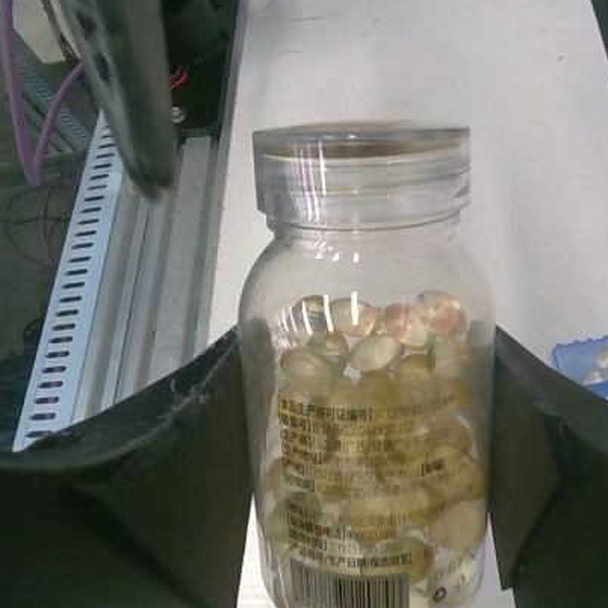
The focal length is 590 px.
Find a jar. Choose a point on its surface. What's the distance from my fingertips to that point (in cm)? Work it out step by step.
Where the fingertips would meet: pixel (371, 332), depth ≈ 14.9 cm
Jar: pixel (366, 325), depth ≈ 9.8 cm
Forward = object depth − fingertip depth = 9.8 − 14.9 = -5.1 cm
Right of the fingertips ≈ 0.0 cm
Down from the fingertips ≈ -0.7 cm
Distance = √(forward² + right² + down²) = √((-5.1)² + 0.0² + (-0.7)²) = 5.1 cm
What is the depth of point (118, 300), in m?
0.42
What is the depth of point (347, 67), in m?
0.50
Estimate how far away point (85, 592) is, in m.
0.06
